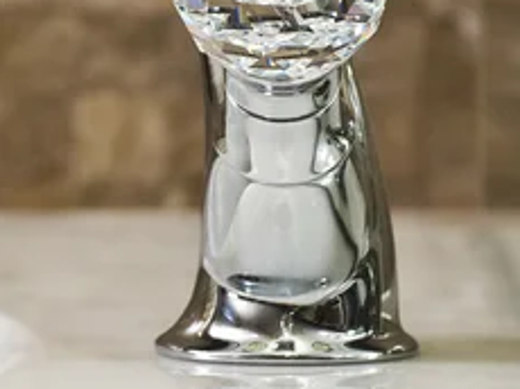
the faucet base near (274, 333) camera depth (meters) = 0.70
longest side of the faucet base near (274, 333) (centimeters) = 6
